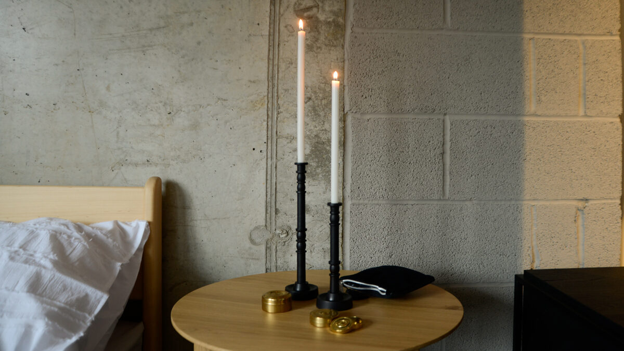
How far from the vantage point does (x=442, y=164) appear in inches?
50.6

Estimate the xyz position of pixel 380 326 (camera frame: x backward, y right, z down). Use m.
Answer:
(-0.80, 0.14, 0.31)

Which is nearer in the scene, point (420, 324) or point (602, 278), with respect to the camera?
point (420, 324)

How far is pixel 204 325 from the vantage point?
802 mm

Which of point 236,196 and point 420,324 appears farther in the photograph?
point 236,196

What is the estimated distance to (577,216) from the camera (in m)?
1.30

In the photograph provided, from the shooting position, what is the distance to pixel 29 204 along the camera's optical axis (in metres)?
1.23

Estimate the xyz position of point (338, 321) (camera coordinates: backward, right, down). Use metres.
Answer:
(-0.78, 0.05, 0.29)

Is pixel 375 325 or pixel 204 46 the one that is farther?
pixel 204 46

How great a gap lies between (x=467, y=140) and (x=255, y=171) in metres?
0.71

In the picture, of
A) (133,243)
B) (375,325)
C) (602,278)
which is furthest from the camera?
(133,243)

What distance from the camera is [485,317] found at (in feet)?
4.27

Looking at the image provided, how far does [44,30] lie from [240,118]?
712 mm

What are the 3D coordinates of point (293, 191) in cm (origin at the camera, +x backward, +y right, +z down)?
(-129, -6, 5)

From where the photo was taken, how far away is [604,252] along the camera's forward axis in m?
1.30

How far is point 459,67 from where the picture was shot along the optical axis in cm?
129

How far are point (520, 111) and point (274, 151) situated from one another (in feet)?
2.73

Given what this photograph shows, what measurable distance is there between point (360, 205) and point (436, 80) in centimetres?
48

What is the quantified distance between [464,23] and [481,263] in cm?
80

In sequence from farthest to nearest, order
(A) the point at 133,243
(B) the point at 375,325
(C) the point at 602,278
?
(A) the point at 133,243, (C) the point at 602,278, (B) the point at 375,325

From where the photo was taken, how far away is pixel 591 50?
4.26ft

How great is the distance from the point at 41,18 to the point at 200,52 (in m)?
0.54

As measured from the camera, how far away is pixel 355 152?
1271 millimetres
